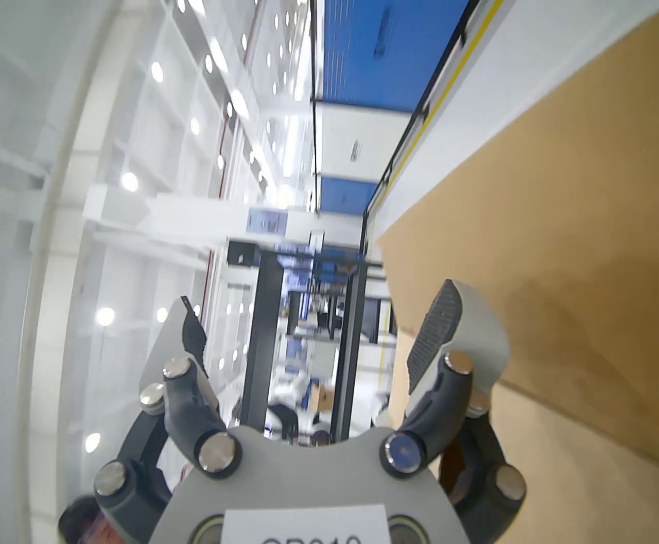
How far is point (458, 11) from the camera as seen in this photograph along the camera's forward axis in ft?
4.910

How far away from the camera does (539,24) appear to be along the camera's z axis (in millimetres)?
1024

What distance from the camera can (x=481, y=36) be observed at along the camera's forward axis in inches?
60.03

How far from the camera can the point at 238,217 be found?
369.7cm

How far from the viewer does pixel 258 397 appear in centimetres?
82.5

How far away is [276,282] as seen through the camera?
93.3 cm

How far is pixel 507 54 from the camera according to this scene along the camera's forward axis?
1.269 m

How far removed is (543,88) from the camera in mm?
1025
